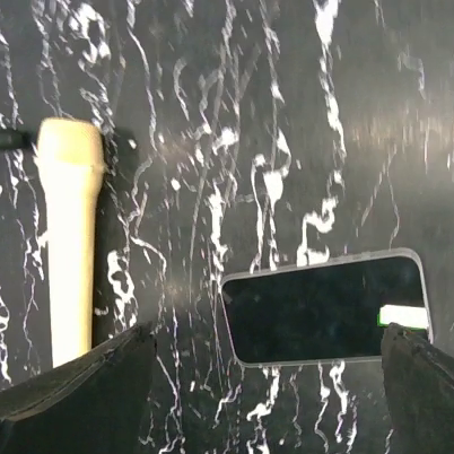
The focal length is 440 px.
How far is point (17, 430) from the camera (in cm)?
6.9
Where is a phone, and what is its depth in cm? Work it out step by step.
Position in the image: (328, 311)
Edge pixels: (228, 328), (425, 298)
Span in the image = √((425 - 228)² + (328 - 298)²) = 199 px
Actual span ≈ 14.5 cm
Depth = focal length × actual span / span in the image = 440 × 14.5 / 199 = 32.1 cm
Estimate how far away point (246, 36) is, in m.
0.30
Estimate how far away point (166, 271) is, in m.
0.36
